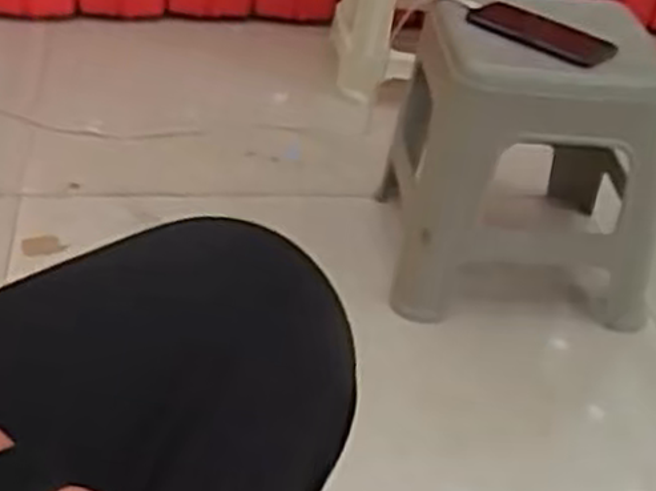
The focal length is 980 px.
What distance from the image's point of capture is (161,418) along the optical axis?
0.416m

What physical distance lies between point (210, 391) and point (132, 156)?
42.23 inches

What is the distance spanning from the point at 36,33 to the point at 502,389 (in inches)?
40.81

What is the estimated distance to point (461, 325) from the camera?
1.179 metres

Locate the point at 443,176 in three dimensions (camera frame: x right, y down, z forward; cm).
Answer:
(14.1, -8.4, 119.3)

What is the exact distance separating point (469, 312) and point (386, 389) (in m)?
0.182

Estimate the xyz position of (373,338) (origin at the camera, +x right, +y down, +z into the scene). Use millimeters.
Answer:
(52, 108, 1130)

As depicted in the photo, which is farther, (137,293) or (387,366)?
(387,366)

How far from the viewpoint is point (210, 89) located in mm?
1609

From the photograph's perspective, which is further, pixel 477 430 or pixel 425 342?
pixel 425 342

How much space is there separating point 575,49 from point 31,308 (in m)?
0.827

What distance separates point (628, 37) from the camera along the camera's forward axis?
1114 mm

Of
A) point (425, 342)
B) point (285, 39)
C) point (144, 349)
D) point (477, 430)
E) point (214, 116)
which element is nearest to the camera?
point (144, 349)

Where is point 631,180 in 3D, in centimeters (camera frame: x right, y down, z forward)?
(33.7, -7.2, 109.0)

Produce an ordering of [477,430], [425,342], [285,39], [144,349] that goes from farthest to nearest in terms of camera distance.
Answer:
[285,39], [425,342], [477,430], [144,349]

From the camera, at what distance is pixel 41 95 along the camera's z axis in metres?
1.540

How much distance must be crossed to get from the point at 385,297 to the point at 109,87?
2.171ft

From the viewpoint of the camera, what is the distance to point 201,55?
66.85 inches

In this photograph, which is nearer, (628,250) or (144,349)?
(144,349)

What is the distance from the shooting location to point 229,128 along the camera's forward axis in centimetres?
150.0

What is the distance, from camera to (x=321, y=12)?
178.4cm

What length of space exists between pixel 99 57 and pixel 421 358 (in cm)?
84.9

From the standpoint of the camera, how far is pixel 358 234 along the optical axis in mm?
1313
